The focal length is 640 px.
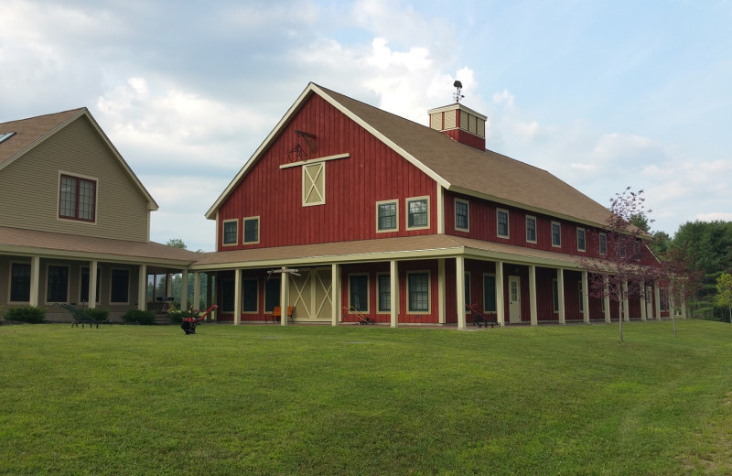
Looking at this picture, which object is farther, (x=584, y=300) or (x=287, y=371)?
(x=584, y=300)

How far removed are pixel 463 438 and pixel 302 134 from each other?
22150mm

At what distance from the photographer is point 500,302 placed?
2364cm

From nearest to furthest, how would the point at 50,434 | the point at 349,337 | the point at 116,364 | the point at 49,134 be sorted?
the point at 50,434 → the point at 116,364 → the point at 349,337 → the point at 49,134

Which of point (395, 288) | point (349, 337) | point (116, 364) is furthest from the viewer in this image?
point (395, 288)

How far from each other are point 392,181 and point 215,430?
756 inches

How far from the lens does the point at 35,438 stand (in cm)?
784

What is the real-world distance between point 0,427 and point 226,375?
12.6 feet

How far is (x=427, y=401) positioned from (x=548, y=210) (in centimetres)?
2330

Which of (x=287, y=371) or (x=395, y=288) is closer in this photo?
(x=287, y=371)

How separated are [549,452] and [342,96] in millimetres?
24335

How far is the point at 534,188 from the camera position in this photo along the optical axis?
35.7 m

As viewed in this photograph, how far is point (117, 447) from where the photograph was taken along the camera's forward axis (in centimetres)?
775

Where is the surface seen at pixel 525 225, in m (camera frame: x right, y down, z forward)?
(7.68, -0.59, 30.89)

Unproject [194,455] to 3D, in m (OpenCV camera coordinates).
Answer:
(-2.06, 2.62, 7.73)

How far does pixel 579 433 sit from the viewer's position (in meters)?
9.75

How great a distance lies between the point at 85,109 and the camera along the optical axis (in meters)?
29.7

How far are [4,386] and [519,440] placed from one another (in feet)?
25.6

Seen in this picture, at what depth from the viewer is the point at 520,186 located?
33.5 metres

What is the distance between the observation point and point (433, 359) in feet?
46.0

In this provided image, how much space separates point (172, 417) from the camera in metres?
8.84

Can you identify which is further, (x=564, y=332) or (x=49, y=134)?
(x=49, y=134)

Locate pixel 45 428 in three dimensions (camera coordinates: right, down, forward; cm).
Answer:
(-408, 243, 816)
